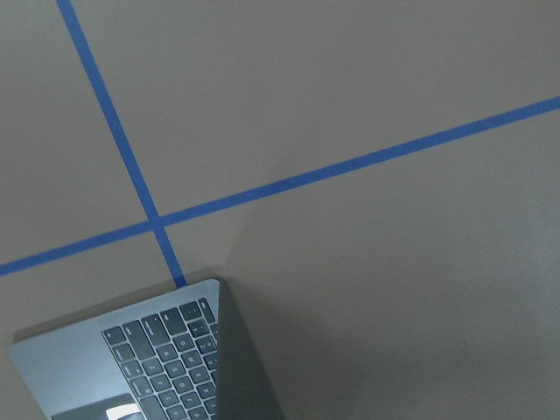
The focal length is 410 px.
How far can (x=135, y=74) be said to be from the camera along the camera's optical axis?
0.318m

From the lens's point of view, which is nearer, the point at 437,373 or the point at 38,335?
the point at 38,335

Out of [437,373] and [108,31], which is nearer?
[108,31]

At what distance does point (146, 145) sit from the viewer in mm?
334

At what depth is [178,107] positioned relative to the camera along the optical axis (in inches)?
12.84

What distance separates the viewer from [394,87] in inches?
12.92

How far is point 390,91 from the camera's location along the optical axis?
1.079 feet

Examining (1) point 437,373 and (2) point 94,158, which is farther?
(1) point 437,373

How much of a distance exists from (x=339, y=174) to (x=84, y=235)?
227 mm

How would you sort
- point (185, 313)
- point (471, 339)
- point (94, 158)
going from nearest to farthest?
point (94, 158) → point (185, 313) → point (471, 339)

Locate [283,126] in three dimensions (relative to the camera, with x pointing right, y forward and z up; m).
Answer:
(0.003, 0.333, 0.070)

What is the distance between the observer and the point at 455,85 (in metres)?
0.329

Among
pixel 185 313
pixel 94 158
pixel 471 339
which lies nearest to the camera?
pixel 94 158

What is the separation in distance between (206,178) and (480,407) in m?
0.367

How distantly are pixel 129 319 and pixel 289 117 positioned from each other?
229mm

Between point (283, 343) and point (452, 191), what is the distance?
0.211m

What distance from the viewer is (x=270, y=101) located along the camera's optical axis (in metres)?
0.328

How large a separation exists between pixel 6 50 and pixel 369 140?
0.293 metres

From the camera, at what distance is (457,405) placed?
0.421 m

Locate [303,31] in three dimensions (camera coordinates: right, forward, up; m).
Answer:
(0.018, 0.314, 0.140)

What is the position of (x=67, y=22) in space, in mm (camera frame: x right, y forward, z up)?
(-161, 306, 144)

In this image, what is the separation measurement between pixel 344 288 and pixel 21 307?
29.6 centimetres

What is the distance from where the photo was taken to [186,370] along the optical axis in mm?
383
